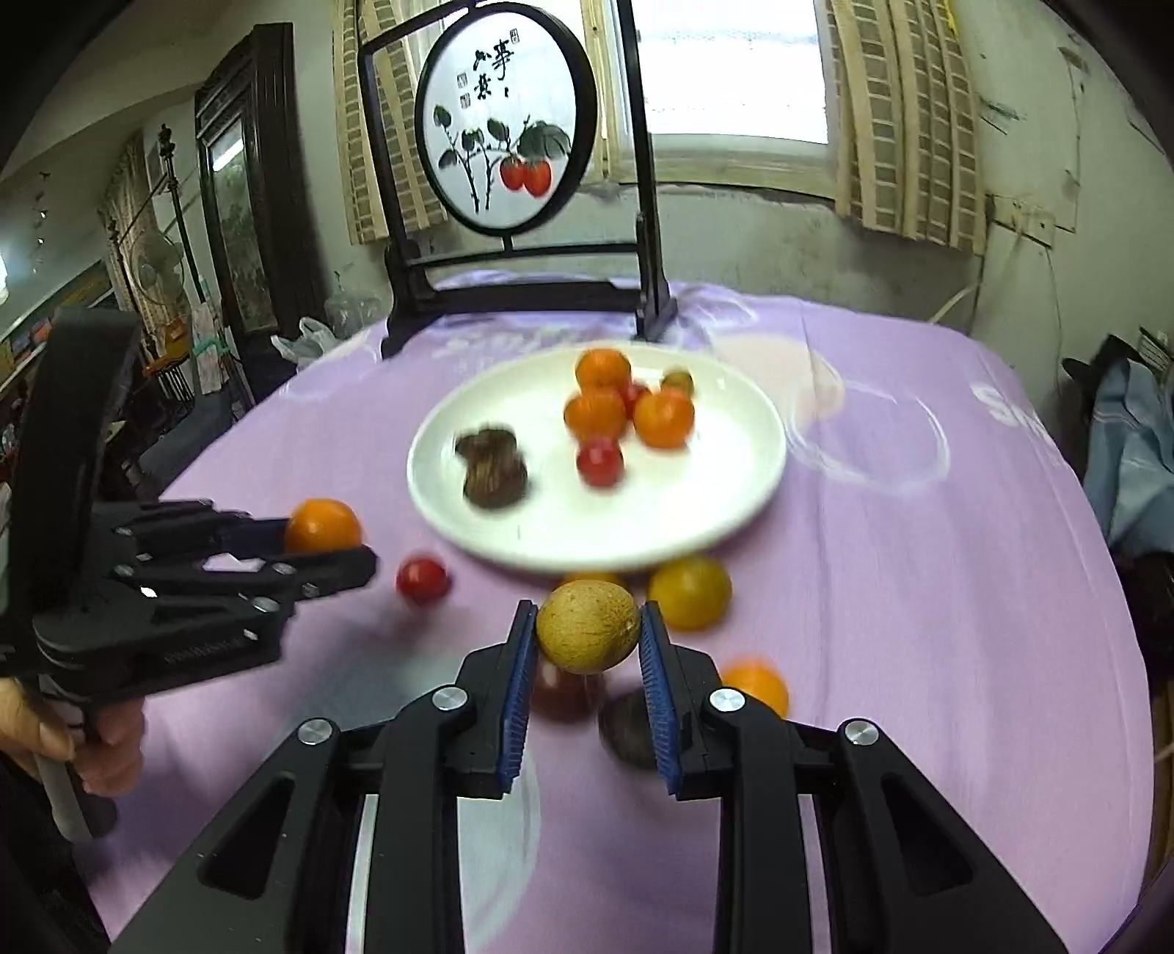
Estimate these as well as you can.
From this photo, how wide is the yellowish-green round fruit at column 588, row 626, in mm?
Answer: 26mm
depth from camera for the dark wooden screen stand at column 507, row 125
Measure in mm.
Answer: 348mm
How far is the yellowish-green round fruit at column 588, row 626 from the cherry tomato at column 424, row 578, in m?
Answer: 0.157m
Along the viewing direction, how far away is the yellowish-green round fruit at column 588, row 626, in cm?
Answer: 10.6cm
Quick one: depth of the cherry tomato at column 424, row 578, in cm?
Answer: 23.4cm
